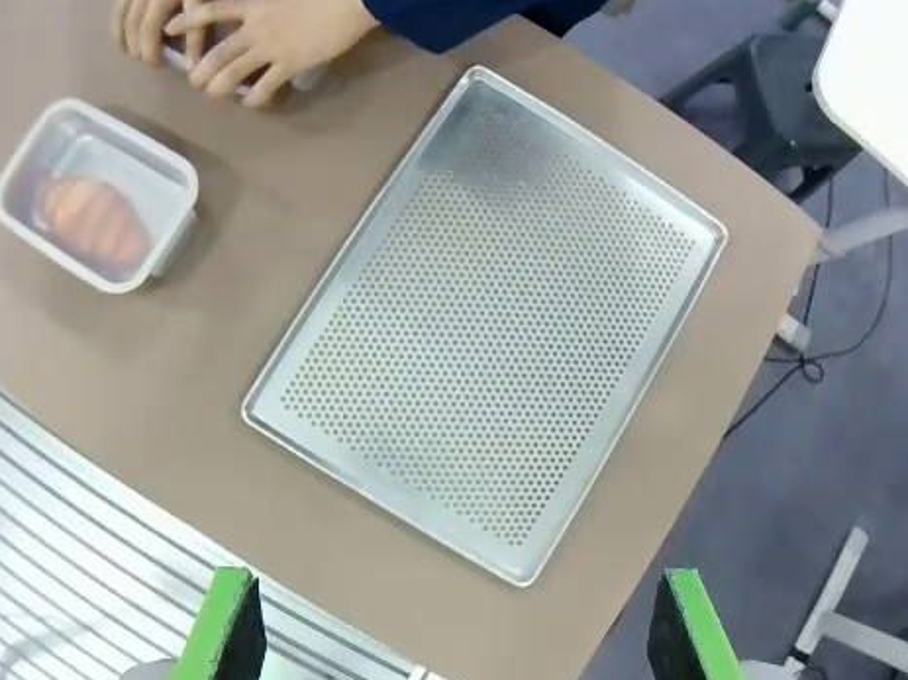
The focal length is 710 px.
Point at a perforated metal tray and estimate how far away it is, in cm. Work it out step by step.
Pixel: (463, 369)
Edges: (380, 504), (605, 143)
Apparent size = √((605 - 380)² + (504 - 143)²) = 425 px
True size ≈ 40.7 cm
Depth = focal length · true size / apparent size = 710 · 40.7 / 425 = 68.0 cm
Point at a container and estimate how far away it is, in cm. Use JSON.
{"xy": [75, 140], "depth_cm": 60.1}
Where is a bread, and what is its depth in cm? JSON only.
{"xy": [93, 222], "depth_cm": 57.1}
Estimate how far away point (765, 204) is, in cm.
68.5
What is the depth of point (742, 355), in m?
0.67
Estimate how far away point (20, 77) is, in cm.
60.9
